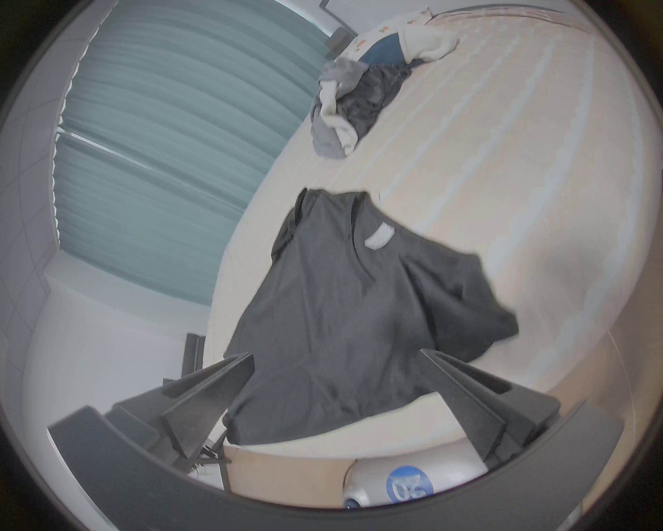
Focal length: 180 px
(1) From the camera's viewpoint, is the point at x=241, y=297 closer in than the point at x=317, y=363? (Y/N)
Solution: N
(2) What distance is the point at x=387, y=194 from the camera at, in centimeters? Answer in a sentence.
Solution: I'd estimate 21.8 cm.
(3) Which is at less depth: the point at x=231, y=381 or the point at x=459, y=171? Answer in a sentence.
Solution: That's the point at x=231, y=381.
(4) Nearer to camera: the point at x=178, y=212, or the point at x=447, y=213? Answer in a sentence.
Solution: That would be the point at x=447, y=213.
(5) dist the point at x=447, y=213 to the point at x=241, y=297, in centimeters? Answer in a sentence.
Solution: I get 60.6 cm.
